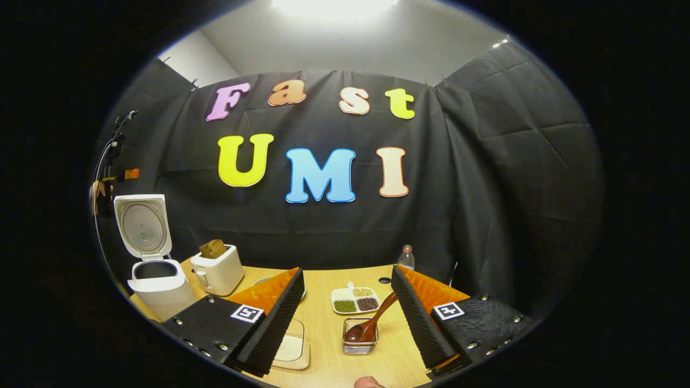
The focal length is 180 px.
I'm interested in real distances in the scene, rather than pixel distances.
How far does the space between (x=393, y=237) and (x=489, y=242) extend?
53.5 cm

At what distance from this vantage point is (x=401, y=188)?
35.69 inches

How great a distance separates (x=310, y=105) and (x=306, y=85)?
193 mm

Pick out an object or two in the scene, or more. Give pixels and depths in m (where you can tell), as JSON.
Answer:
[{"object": "wooden spoon", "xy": [373, 322], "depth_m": 0.276}, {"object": "white rice cooker", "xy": [157, 288]}, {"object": "small bottle", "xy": [408, 257], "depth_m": 0.505}, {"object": "wire chopstick holder", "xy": [359, 350]}, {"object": "white toaster", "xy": [218, 270], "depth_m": 0.410}, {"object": "wooden table", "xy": [329, 323], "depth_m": 0.366}]

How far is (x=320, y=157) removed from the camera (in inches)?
33.89

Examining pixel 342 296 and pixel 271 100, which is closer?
pixel 342 296

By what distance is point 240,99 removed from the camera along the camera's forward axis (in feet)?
2.514

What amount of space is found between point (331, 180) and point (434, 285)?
0.800m

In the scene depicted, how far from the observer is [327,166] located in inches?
34.11

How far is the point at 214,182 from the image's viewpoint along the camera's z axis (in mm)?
742

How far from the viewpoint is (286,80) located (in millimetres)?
830

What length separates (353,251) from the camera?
0.874 meters

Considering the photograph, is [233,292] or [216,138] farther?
[216,138]

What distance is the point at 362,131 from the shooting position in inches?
35.06

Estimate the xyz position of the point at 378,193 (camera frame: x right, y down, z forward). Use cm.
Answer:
(16.6, -1.9, 89.4)

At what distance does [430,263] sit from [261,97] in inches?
59.36

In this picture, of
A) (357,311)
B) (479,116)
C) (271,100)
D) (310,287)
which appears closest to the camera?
(357,311)

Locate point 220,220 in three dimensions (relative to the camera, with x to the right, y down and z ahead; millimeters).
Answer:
(-695, 144, 758)
